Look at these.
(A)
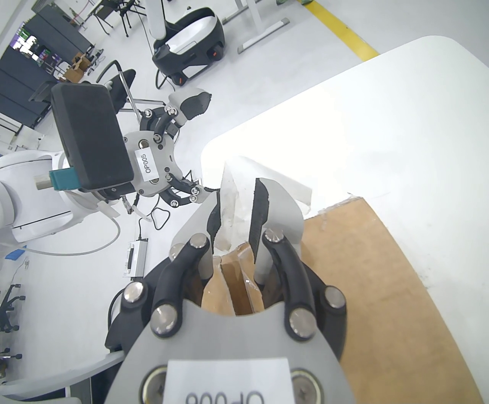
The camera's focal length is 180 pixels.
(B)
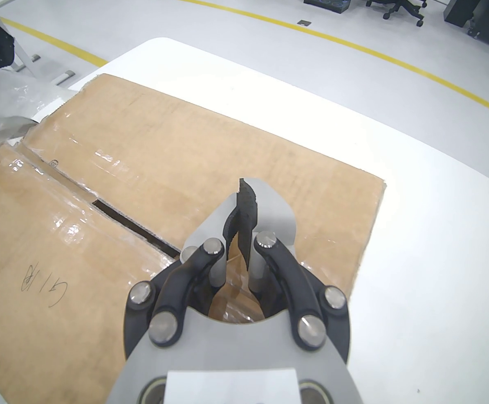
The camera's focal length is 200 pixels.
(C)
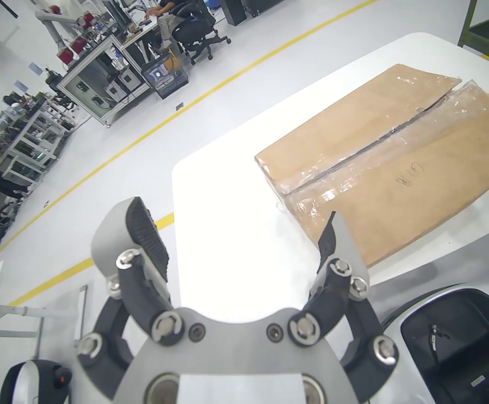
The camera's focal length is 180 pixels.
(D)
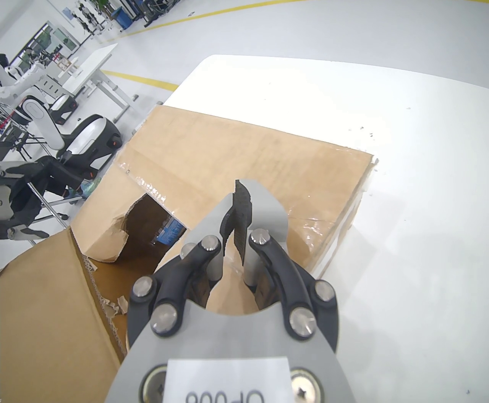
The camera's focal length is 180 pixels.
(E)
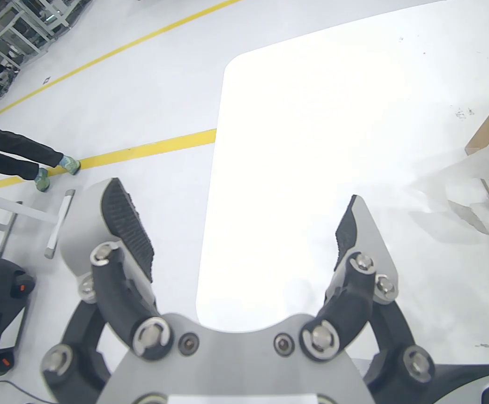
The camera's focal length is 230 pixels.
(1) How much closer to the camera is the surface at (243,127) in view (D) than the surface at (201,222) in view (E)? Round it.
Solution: 0.92 metres
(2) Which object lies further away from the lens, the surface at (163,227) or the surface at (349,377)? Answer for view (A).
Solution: the surface at (163,227)
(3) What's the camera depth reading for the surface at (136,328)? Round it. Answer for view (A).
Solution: 0.06 metres
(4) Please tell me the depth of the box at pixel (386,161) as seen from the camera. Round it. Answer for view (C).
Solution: 0.24 metres
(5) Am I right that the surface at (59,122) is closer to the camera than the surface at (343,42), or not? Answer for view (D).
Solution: no
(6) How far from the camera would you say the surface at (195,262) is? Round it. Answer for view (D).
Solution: 0.08 metres
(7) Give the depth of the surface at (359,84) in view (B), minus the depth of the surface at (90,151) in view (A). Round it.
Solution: 1.30 metres
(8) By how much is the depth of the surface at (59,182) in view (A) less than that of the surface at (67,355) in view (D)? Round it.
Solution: 0.03 metres
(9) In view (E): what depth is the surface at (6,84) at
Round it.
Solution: 3.21 metres
